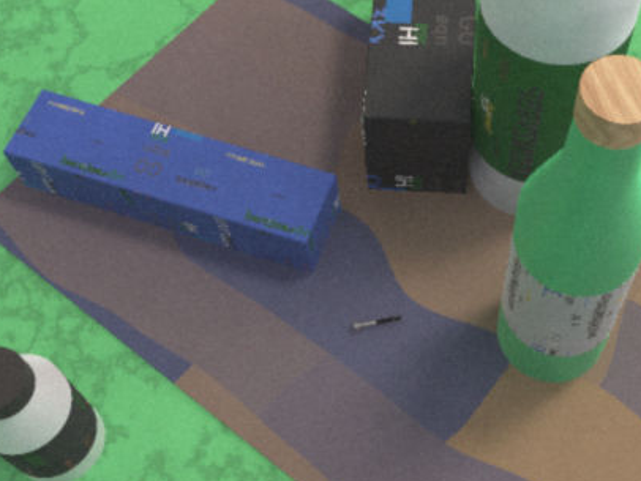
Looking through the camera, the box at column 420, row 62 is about 0.548 m away.
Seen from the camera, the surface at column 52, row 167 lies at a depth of 0.586 m.
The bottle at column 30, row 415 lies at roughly 0.479 m from the camera.
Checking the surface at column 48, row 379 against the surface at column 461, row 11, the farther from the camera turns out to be the surface at column 461, row 11.
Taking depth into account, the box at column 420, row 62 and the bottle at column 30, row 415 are 0.264 m apart.
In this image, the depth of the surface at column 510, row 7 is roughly 0.436 m.
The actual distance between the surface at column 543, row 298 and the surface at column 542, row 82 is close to 0.103 m.
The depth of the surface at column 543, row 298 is 0.453 m.
